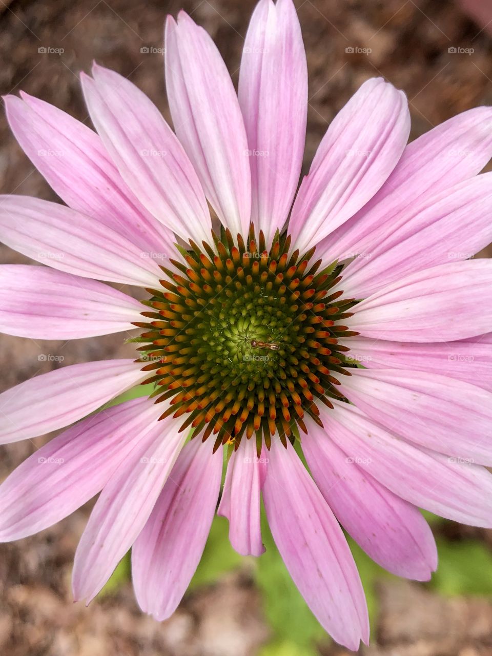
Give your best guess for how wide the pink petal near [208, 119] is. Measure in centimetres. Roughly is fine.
Roughly 1 cm
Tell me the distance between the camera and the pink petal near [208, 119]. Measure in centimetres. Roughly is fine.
Roughly 11 cm
